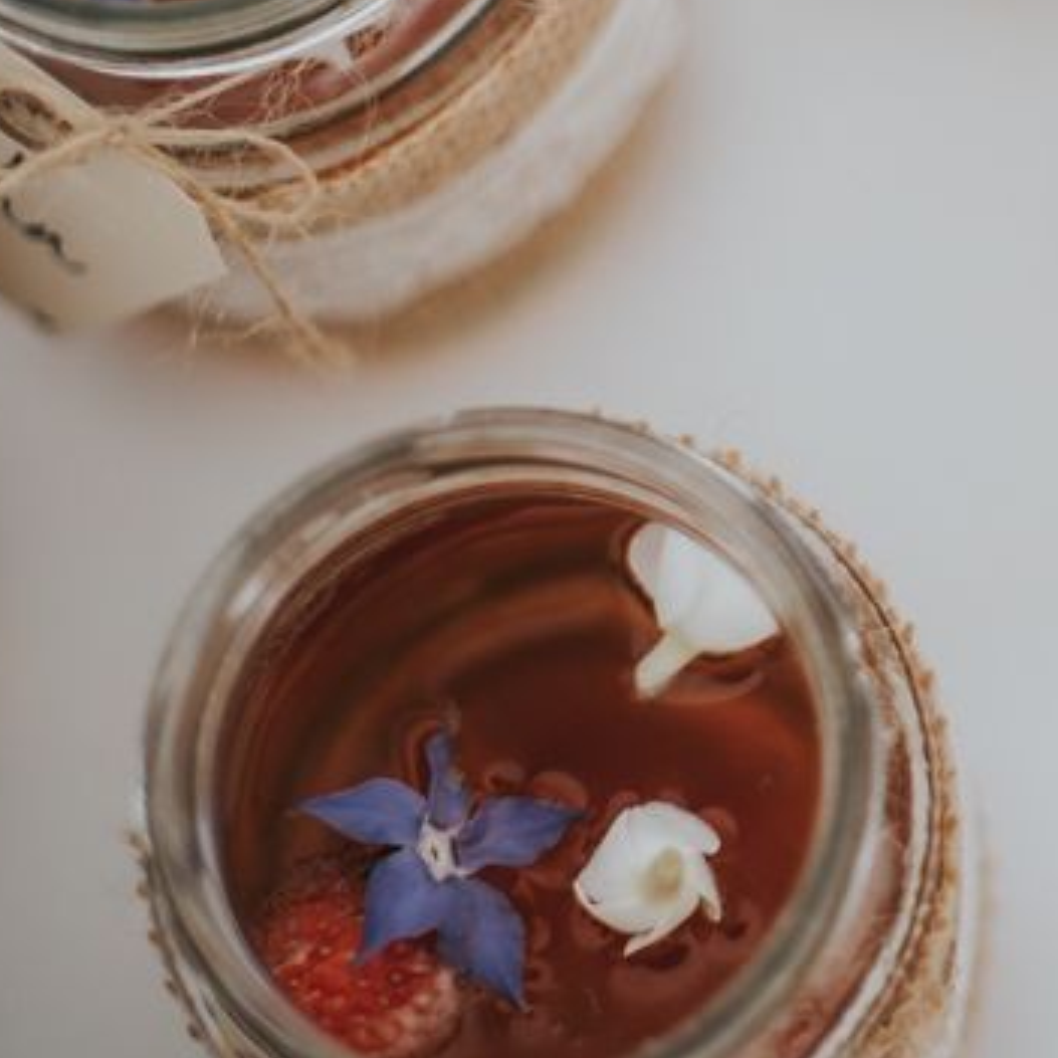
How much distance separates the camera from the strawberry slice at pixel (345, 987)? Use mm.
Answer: 455
